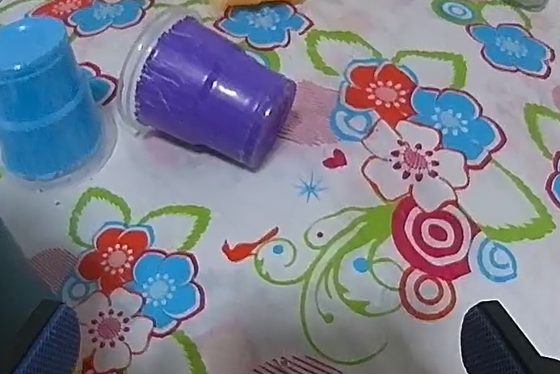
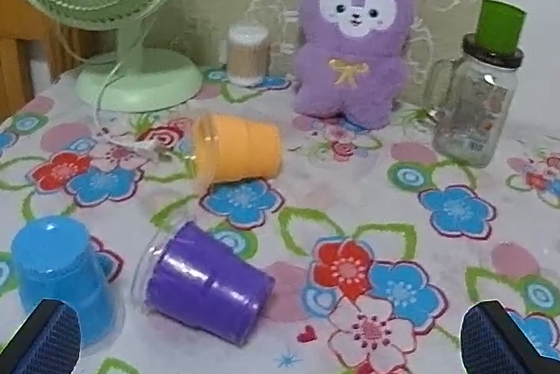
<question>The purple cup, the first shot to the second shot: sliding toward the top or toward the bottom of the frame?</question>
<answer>toward the bottom</answer>
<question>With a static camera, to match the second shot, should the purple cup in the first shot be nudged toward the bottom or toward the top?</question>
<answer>toward the bottom</answer>
